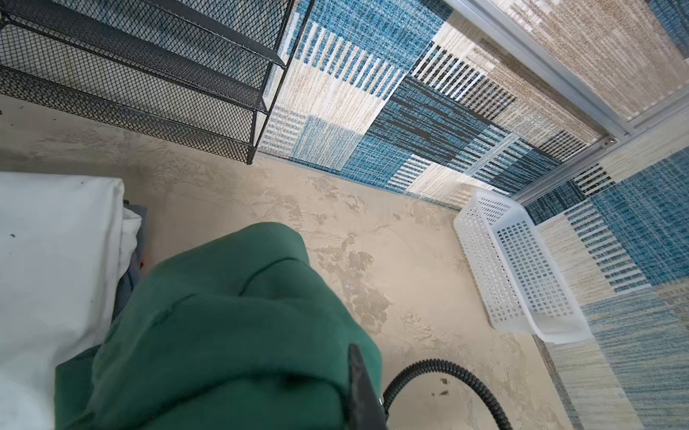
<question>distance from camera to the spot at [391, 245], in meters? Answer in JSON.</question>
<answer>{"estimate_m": 0.597}</answer>
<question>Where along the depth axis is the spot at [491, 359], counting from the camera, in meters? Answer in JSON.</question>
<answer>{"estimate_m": 0.582}</answer>
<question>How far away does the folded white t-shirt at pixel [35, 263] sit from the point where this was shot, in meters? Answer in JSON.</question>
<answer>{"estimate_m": 0.228}</answer>
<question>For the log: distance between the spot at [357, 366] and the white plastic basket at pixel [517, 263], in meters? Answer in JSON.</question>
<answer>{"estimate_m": 0.865}</answer>
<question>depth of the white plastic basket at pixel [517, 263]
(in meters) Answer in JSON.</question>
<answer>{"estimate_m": 0.786}</answer>
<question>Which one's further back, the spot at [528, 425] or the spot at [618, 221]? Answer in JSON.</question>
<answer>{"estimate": "spot at [618, 221]"}</answer>
